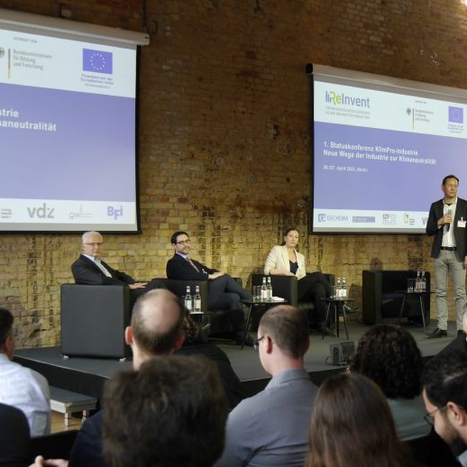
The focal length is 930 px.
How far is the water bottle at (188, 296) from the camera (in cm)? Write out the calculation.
Opposite edges: (188, 285), (189, 311)
Physical size ≈ 23.0 cm
Size in pixels = √((189 − 188)² + (311 − 285)²) = 26 px
Distance from the camera = focal length × physical size ÷ size in pixels = 930 × 23.0 ÷ 26 = 822.7 cm
